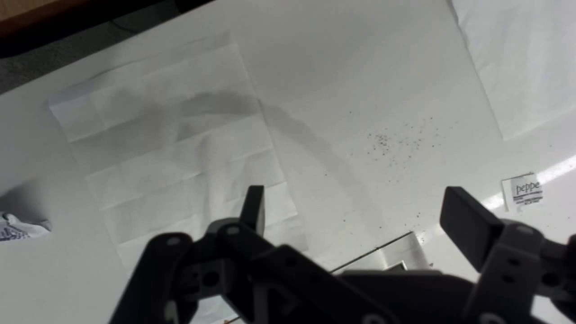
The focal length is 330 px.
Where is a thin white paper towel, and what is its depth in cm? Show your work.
Pixel: (163, 124)
Edge pixels: (96, 200), (270, 137)
Span in pixels = sqrt((270 - 96)**2 + (200 - 137)**2) = 185 px
Physical span ~ 12.5 cm
Depth = focal length * physical span / span in pixels = 330 * 12.5 / 185 = 22.3 cm
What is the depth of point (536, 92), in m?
0.242
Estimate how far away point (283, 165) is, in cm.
23.2
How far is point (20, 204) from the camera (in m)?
0.220
